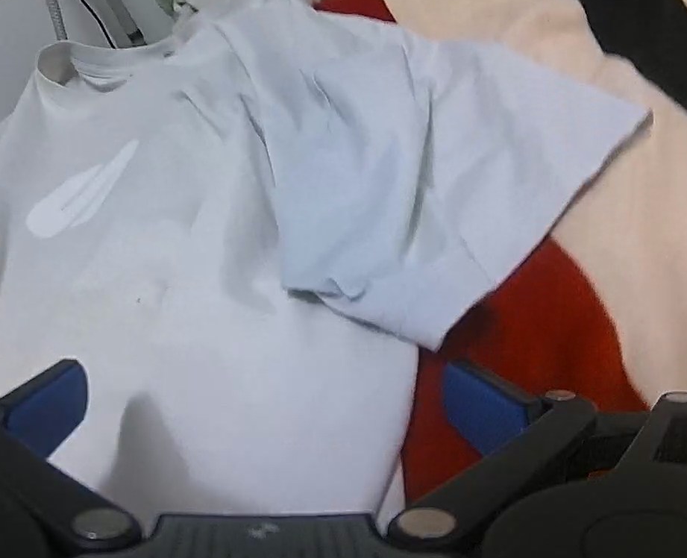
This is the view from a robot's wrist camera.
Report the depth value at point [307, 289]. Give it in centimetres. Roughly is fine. Close to 19 cm.
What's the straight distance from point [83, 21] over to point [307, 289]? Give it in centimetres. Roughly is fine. That's roughly 130 cm.
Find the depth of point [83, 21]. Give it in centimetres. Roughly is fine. About 115 cm from the camera.
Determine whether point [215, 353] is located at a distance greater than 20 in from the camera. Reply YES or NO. NO
